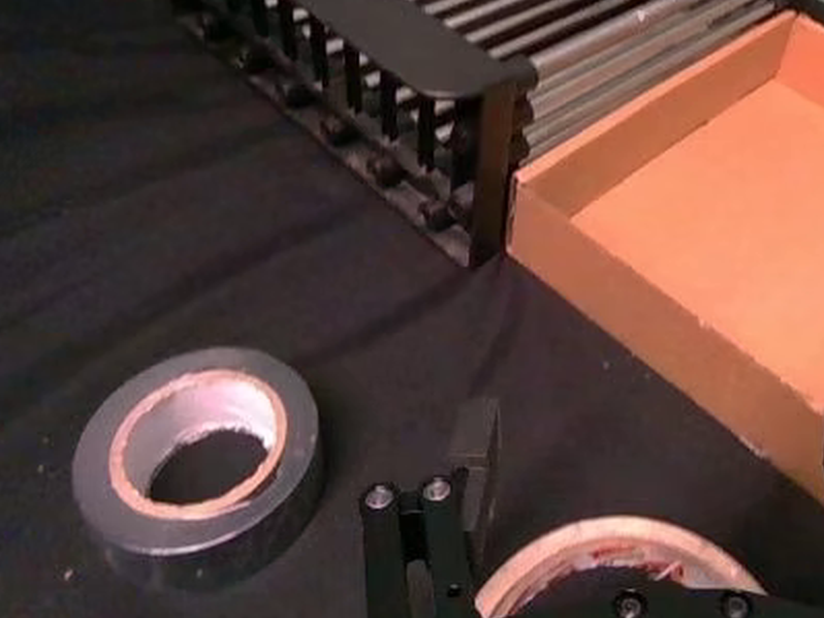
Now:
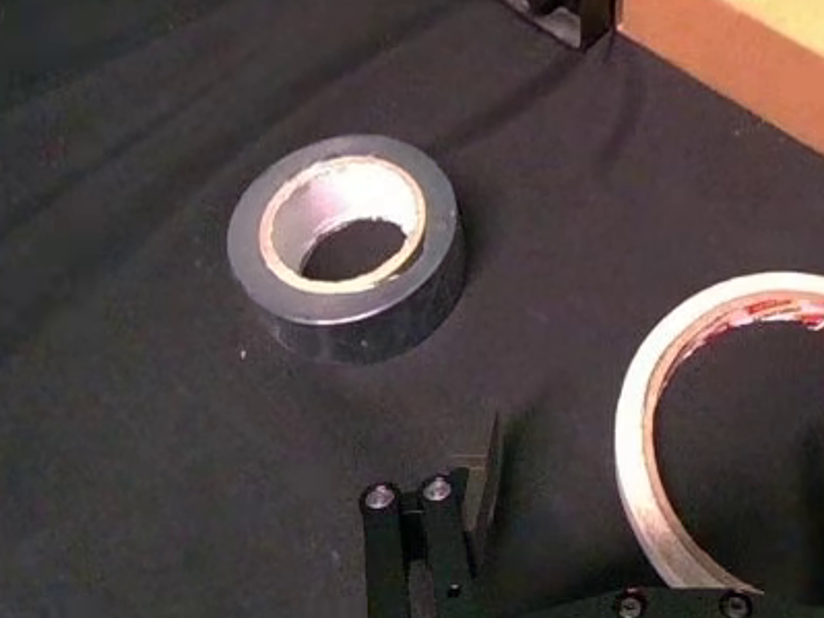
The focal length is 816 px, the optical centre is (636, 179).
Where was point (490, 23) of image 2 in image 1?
[386, 235]
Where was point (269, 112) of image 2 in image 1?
[150, 308]
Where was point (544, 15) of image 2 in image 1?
[438, 231]
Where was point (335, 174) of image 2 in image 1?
[203, 387]
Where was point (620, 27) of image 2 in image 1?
[509, 250]
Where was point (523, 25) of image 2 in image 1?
[418, 239]
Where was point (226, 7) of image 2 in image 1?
[127, 193]
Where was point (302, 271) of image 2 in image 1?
[148, 491]
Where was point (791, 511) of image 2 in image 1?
out of view
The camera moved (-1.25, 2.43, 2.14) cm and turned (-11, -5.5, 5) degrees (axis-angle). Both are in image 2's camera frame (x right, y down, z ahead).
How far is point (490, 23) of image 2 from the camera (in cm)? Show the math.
Same point in image 1: (386, 235)
Lens distortion: small
Corrected for the turn = (386, 235) rotated by (11, 5.5, -5) degrees = (468, 96)
Shift in y = 96 - 23 = 73 px
Pixels from centre = 96 - 179 = -83 px
Depth = (focal length * move down - pixels from centre * move ahead) / shift = (816 * 2.43 - (-83) * 2.14) / 73 = (1982.88 - (-177.62)) / 73 = 2160.5 / 73 = 29.6 cm
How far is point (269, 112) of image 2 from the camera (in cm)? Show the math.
Same point in image 1: (150, 308)
Lens distortion: small
Corrected for the turn = (150, 308) rotated by (11, 5.5, -5) degrees = (263, 184)
Shift in y = 184 - 112 = 72 px
Pixels from centre = 184 - 179 = 5 px
Depth = (focal length * move down - pixels from centre * move ahead) / shift = (816 * 2.43 - 5 * 2.14) / 72 = (1982.88 - 10.7) / 72 = 1972.18 / 72 = 27.4 cm
